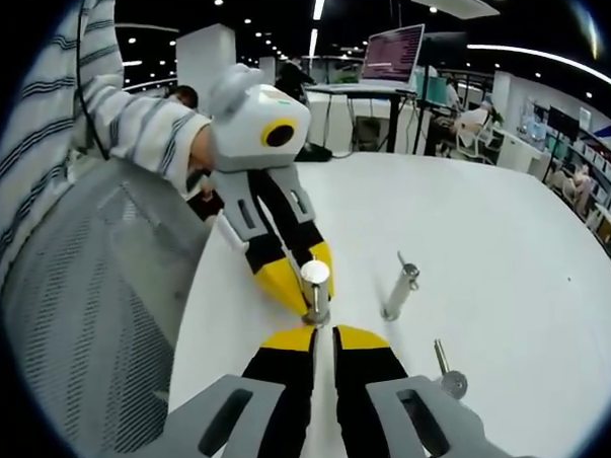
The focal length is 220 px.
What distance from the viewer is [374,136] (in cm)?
215.2

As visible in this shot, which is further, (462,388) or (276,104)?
(276,104)

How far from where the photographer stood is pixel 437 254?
0.23 metres

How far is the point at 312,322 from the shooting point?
0.572ft

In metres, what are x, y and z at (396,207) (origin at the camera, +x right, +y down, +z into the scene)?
(0.141, -0.034, 0.312)

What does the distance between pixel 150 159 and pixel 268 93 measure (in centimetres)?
15.8

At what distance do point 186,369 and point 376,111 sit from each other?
2.04 metres

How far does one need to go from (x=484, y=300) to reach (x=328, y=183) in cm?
30.5

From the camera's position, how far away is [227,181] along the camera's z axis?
6.29 inches

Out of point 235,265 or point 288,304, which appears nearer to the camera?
point 288,304

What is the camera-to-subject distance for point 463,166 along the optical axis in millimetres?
476

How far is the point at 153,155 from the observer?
18.5 cm

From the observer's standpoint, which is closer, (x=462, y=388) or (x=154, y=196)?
(x=462, y=388)

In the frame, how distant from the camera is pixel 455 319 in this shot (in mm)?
159

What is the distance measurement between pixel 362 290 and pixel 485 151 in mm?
3726

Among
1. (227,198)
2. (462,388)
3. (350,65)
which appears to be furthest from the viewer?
(350,65)

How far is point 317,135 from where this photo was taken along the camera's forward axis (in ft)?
6.62

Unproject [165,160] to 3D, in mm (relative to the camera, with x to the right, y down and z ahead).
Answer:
(-153, -74, 189)

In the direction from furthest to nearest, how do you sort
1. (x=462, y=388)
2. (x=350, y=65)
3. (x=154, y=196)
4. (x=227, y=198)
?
1. (x=350, y=65)
2. (x=154, y=196)
3. (x=227, y=198)
4. (x=462, y=388)

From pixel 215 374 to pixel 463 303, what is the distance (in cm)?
24.7

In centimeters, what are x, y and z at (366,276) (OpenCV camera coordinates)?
(6.3, 4.9, 21.4)

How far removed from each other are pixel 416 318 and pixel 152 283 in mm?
271

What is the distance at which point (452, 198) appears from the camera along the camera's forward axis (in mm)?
336
